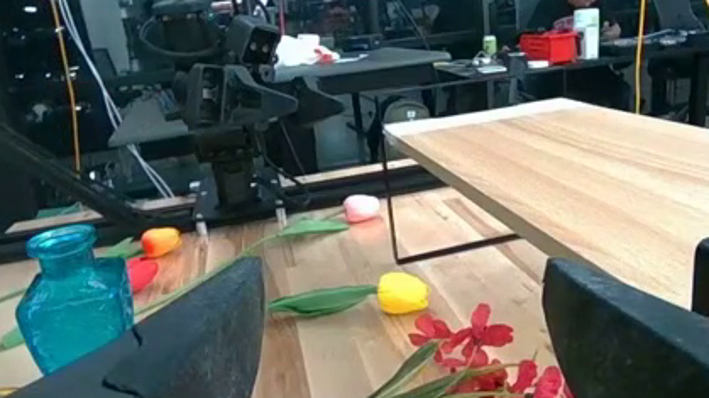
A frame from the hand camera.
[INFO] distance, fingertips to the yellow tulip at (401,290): 376 millimetres
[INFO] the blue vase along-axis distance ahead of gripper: 228 millimetres
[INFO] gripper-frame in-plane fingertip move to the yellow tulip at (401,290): 24 millimetres right; 199 millimetres down
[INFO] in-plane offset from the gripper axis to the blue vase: 212 millimetres left; 162 millimetres down
